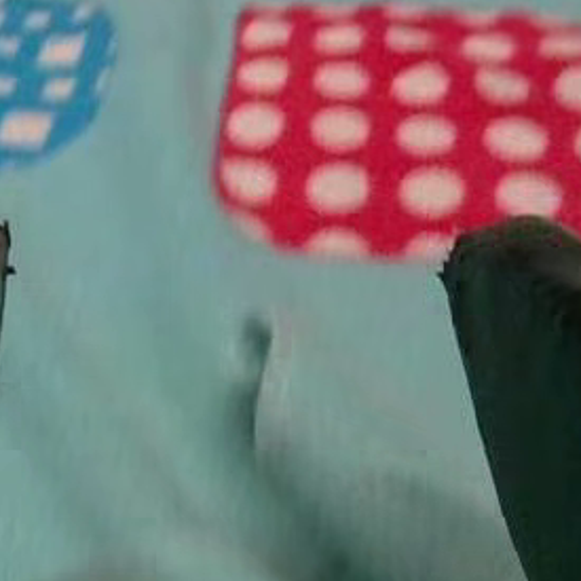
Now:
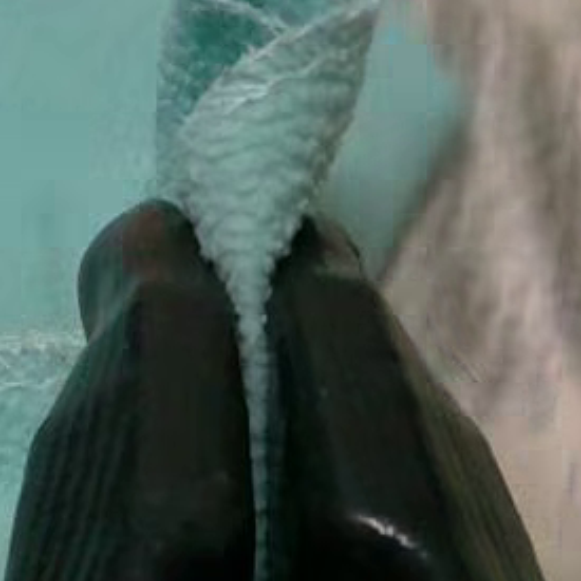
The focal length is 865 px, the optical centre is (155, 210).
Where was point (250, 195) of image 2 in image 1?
out of view
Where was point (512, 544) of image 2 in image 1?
on the gripper
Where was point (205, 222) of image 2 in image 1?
out of view
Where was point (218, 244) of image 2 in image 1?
out of view
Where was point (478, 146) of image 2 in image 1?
out of view
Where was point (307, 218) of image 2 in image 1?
on the gripper
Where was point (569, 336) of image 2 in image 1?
out of view
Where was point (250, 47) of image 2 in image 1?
out of view
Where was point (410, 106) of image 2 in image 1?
out of view
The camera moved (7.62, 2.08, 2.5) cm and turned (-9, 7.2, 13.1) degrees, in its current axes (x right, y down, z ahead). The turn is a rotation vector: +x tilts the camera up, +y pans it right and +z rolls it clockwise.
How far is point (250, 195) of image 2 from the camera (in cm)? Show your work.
In image 1: out of view, so can't triangulate
Estimated depth ≈ 7.7 cm
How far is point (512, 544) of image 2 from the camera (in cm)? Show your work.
In image 1: it moves with the camera, so can't triangulate
Estimated depth ≈ 6.1 cm
